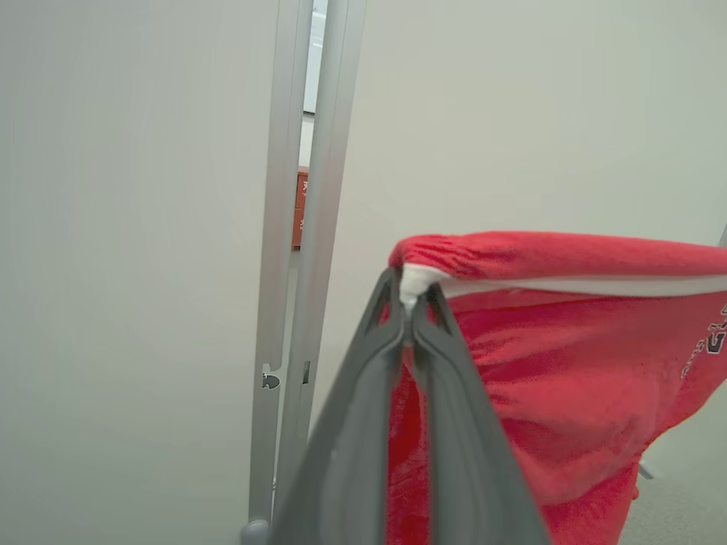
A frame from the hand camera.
Compute the norm of the vector from the point at <638, 95> to the metal post seen at <319, 226>.
(A) 9 inches
(B) 13 inches
(C) 19 inches
C

Is the point at <134, 169> or the point at <171, 362> the nearer one?
(A) the point at <134, 169>
(B) the point at <171, 362>
A

How far is the metal post seen at <319, 226> from where the picture was taken?
(A) 7 inches
(B) 77 inches
(C) 16 inches
(D) 35 inches
C

From the camera's point of view, is the point at <446, 143> more than 40 inches away?
(A) Yes
(B) No
B

Estimate the camera's range to the point at <47, 303>.
(A) 7 inches
(B) 14 inches
B

how far apart the point at <446, 143> and the point at <382, 222>
(A) 10 inches
(B) 2 inches
(C) 5 inches
C

What's the distance from my viewpoint to the point at <638, 95>?
(A) 30 inches
(B) 18 inches
B

